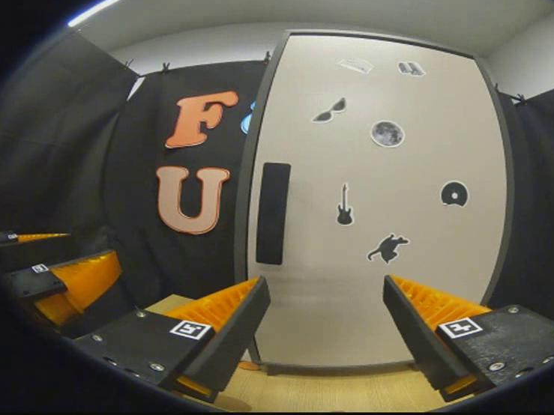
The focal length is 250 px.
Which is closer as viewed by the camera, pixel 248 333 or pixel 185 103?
pixel 248 333

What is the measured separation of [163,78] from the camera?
0.849 meters

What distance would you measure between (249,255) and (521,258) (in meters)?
1.174

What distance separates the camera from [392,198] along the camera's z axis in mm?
253

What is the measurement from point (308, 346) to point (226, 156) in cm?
70.4

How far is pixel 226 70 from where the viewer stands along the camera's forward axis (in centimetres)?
81.7

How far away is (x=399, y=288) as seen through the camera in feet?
0.390

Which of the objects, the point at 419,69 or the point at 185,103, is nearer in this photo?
the point at 419,69

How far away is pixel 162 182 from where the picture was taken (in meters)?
0.779

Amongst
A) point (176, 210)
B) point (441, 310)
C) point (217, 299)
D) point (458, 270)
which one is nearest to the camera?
point (441, 310)

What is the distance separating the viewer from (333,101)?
27.0cm

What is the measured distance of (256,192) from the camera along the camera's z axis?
0.279m

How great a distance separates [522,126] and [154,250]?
1.720 meters

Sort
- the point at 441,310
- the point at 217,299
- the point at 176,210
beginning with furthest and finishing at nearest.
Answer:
the point at 176,210, the point at 217,299, the point at 441,310

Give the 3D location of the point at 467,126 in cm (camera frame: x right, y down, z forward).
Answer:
(25.7, -12.4, 23.3)

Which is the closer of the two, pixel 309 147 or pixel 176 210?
pixel 309 147

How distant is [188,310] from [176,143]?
2.682ft

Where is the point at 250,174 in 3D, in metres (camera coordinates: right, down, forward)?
(-0.033, -0.044, 0.282)

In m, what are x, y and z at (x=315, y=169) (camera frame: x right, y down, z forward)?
(0.045, -0.050, 0.271)

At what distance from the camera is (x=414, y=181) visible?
9.77 inches

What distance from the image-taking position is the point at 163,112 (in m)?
0.806

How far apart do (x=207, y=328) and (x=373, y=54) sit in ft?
1.287

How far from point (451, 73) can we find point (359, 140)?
217 mm
